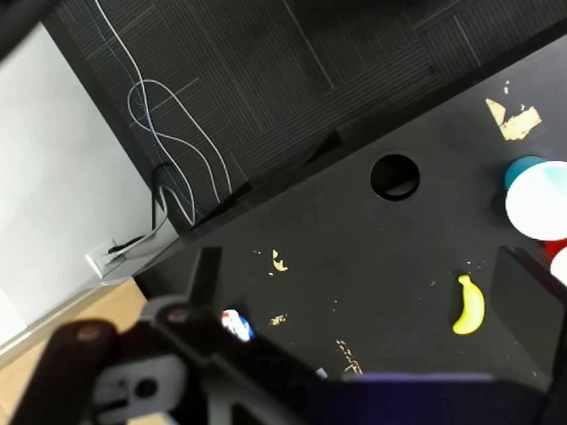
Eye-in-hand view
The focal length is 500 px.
sensor-to-pixel [463, 298] distance: 78.8 centimetres.
farther target (pixel [478, 415], pixel [174, 180]): Pixel [174, 180].
pixel [523, 80] depth estimate: 67.8 centimetres.
pixel [555, 308] distance from lens: 13.0 centimetres.
pixel [157, 186] depth value: 163.3 centimetres.
pixel [478, 415] to pixel [174, 180] dist: 163.7 centimetres.
pixel [323, 394] camera depth: 8.4 centimetres.
d(pixel [323, 394], pixel [555, 308]): 7.7 centimetres.
